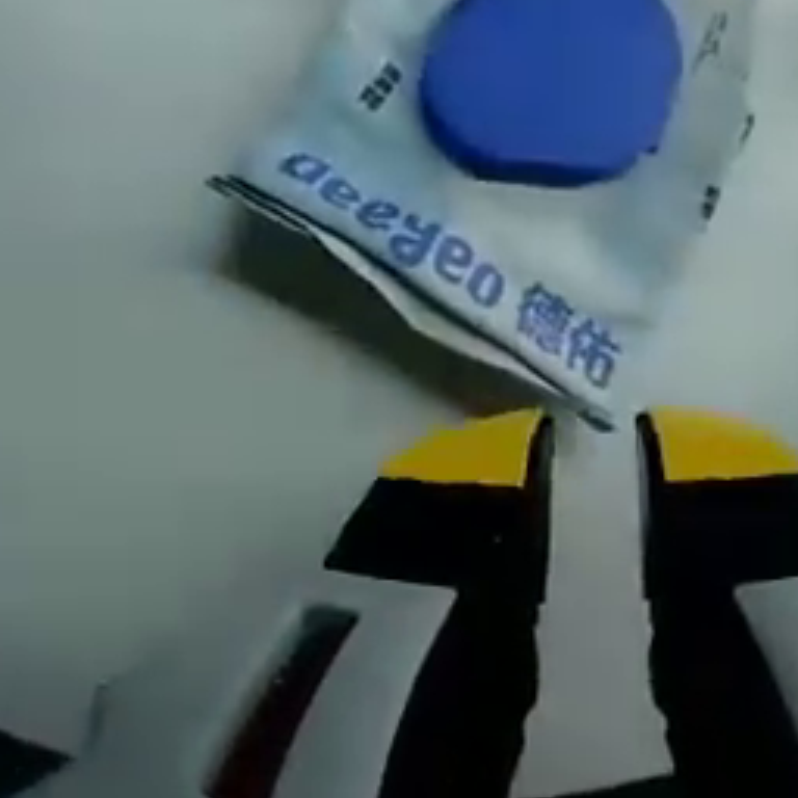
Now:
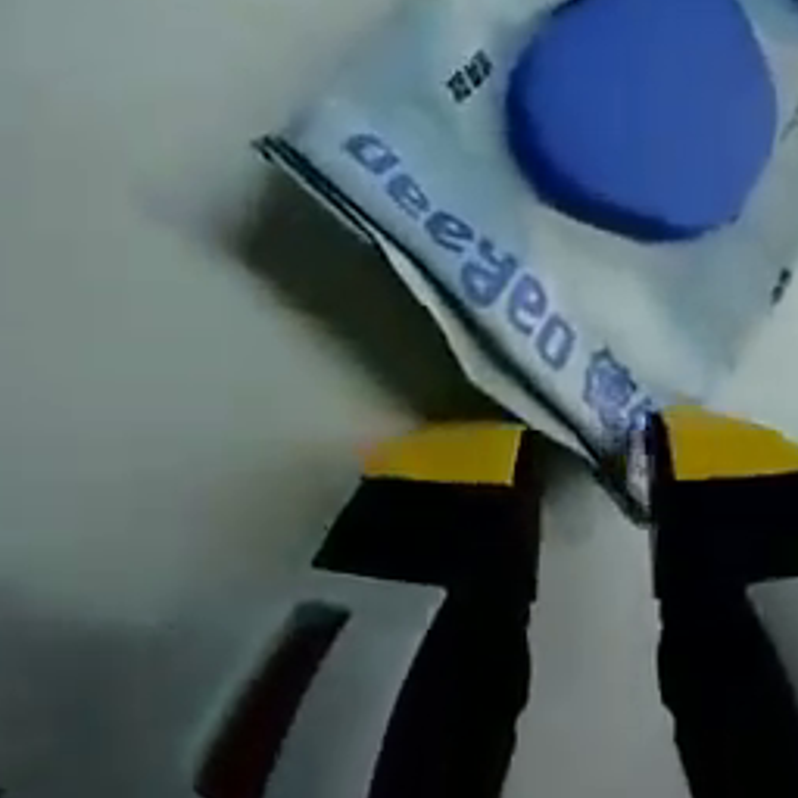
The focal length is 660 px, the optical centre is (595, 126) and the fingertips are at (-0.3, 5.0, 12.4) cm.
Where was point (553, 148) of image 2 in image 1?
[465, 128]
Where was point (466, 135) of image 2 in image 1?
[386, 135]
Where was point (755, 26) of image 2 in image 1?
out of view
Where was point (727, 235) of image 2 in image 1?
[649, 166]
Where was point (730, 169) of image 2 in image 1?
[642, 107]
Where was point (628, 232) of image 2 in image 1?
[548, 183]
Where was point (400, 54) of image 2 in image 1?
[317, 85]
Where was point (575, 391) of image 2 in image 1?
[510, 323]
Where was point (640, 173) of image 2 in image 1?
[550, 130]
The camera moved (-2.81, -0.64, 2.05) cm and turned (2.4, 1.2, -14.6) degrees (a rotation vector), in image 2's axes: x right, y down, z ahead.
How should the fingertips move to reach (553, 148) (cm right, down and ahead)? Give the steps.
In image 1: (465, 128)
Lens distortion: small
Without the rotation = (465, 128) rotated by (-2.4, -1.2, 14.6) degrees = (451, 121)
Disparity in x = 451 - 553 = -102 px
Pixels from centre = 451 - 595 = -144 px
Depth = (focal length × move right - pixels from centre × move ahead) / disparity = (660 × (-2.81) - (-144) × 2.05) / (-102) = (-1854.6 - (-295.2)) / (-102) = -1559.4 / (-102) = 15.3 cm
Right of the camera = (x - centre x) × depth / focal length = (553 - 595) × 15.3 / 660 = -1.0 cm
Down from the camera = (y - centre y) × depth / focal length = (148 - 126) × 15.3 / 660 = 0.5 cm
Offset = (right, down, depth) - fingertips = (-1.0, 0.5, 15.3) - (-0.3, 5.0, 12.4) = (-0.7, -4.5, 2.9) cm
Between the fingers? no
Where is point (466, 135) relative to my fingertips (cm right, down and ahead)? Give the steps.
In image 1: (386, 135)
Lens distortion: too large to triangulate
Depth by eye ≈ 13.4 cm
Right of the camera = (x - centre x) × depth / focal length = (466 - 595) × 13.4 / 660 = -2.6 cm
Down from the camera = (y - centre y) × depth / focal length = (135 - 126) × 13.4 / 660 = 0.2 cm
Offset = (right, down, depth) - fingertips = (-2.6, 0.2, 13.4) - (-0.3, 5.0, 12.4) = (-2.3, -4.8, 1.0) cm
Between the fingers? no
